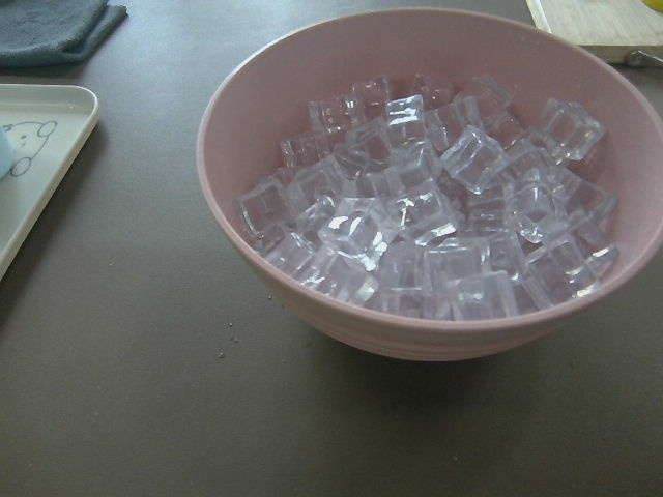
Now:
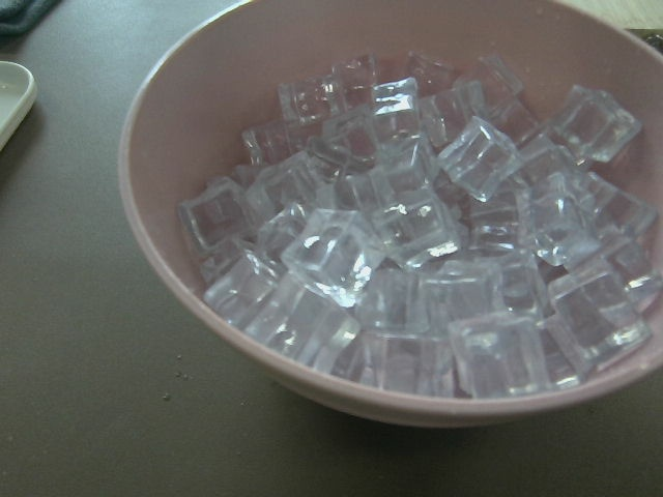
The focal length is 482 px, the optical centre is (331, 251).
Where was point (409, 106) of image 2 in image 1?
[417, 117]
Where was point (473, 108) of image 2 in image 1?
[470, 118]
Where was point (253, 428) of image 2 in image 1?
[292, 379]
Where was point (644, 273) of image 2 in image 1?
[604, 247]
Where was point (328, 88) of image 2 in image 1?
[350, 104]
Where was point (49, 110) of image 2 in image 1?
[110, 126]
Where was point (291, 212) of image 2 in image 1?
[323, 203]
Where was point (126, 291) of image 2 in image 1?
[185, 274]
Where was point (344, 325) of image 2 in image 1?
[367, 282]
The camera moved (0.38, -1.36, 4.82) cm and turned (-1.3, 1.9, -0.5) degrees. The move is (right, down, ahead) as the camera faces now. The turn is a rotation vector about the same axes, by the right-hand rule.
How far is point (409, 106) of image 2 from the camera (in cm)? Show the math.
In image 1: (417, 117)
Lens distortion: small
Corrected for the turn = (417, 117) rotated by (1.3, -1.9, 0.5) degrees = (402, 107)
Disparity in x = 402 - 409 = -7 px, too small to triangulate
Estimated depth: about 22.6 cm
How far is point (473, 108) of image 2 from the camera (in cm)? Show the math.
In image 1: (470, 118)
Lens distortion: small
Corrected for the turn = (470, 118) rotated by (1.3, -1.9, 0.5) degrees = (455, 109)
Disparity in x = 455 - 473 = -18 px
Pixels from centre = 455 - 331 = 124 px
Depth = (focal length * move right - pixels from centre * move ahead) / disparity = (482 * 0.38 - 124 * 4.82) / (-18) = (183.16 - 597.68) / (-18) = -414.52 / (-18) = 23.0 cm
